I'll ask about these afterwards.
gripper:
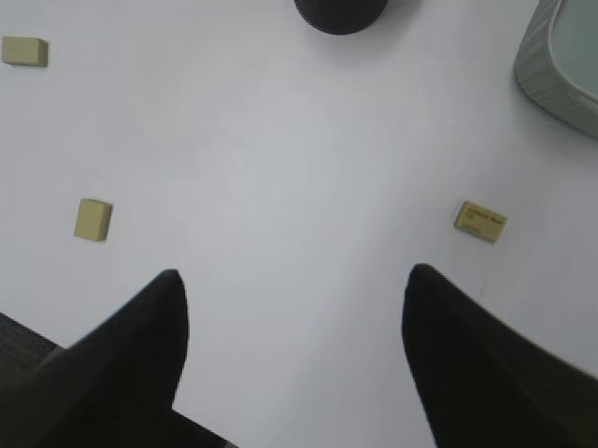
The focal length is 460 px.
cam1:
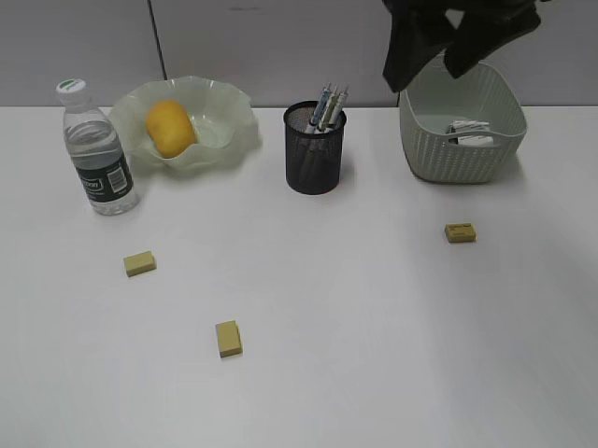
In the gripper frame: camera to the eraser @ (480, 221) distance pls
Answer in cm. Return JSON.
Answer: {"result_cm": 34.7}
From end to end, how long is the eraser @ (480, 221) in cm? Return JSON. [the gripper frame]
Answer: {"result_cm": 3.5}
